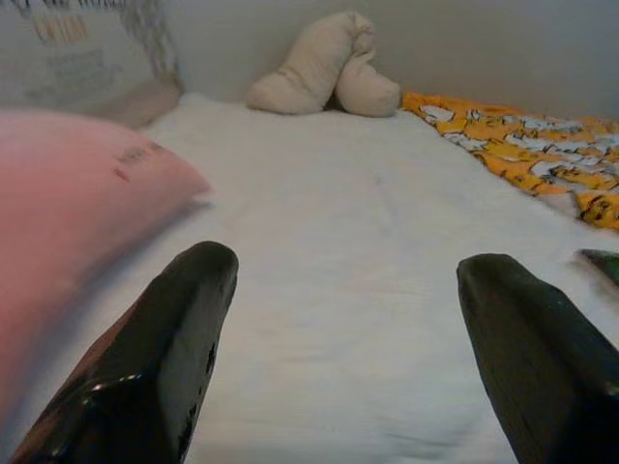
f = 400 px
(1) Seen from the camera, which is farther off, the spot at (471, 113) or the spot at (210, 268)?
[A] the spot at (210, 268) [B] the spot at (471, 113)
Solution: B
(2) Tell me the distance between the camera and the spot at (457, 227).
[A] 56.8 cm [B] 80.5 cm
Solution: A
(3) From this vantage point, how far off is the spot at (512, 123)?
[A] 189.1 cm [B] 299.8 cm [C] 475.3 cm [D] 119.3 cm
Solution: D
